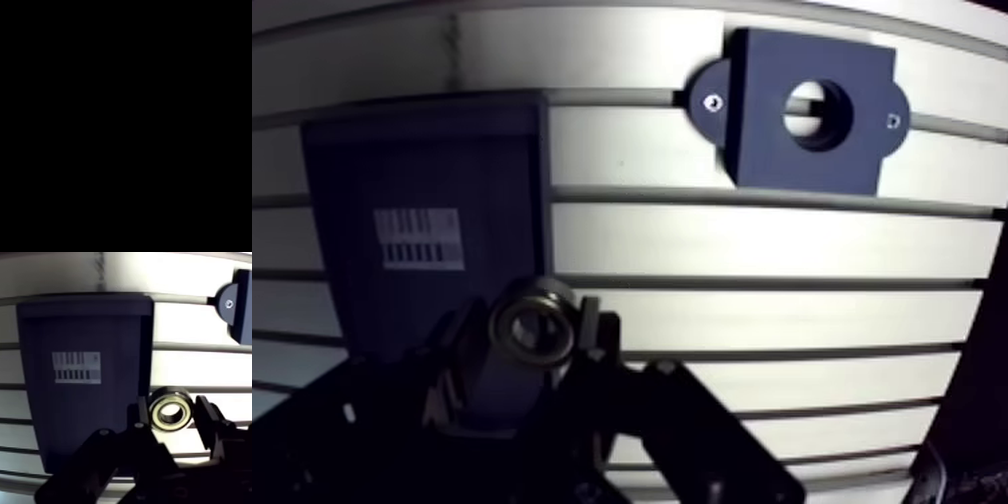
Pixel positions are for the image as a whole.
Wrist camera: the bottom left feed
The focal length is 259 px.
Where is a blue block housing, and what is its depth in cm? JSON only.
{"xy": [249, 322], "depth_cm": 22.4}
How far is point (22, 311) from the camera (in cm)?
21.5
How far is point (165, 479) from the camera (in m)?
0.087
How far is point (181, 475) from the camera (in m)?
0.089
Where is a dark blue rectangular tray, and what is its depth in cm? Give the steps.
Location: (79, 419)
Endpoints: (26, 387), (149, 372)
Size in pixels = sqrt((149 - 26)^2 + (387 - 372)^2) = 124 px
Real size: about 12.7 cm
Distance = focal length * real size / size in pixels = 259 * 12.7 / 124 = 26.5 cm
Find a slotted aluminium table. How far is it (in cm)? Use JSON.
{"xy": [233, 372], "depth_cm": 27.5}
